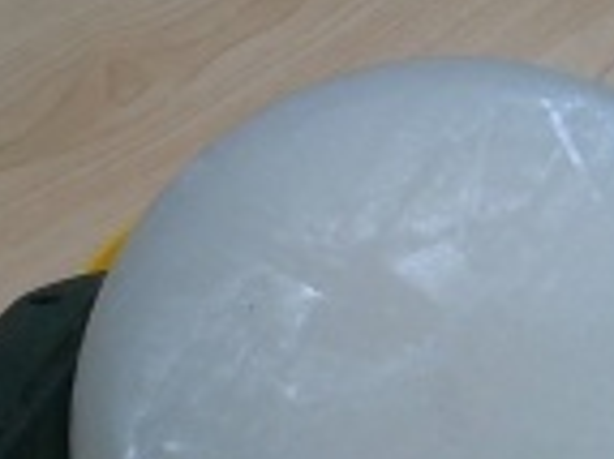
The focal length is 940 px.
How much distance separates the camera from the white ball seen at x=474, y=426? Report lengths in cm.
It's roughly 6.6 centimeters from the lens.

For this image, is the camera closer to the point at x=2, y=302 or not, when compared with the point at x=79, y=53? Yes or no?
Yes.

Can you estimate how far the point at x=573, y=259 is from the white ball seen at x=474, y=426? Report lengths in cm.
Roughly 1.5 centimeters.

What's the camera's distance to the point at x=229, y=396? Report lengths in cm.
6.9 centimeters or so.

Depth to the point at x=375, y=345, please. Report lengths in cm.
Somewhere near 6.9 centimeters.

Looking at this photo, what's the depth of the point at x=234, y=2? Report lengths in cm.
Estimated at 26.1 centimeters.

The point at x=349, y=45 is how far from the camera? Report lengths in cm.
Close to 25.4 centimeters.

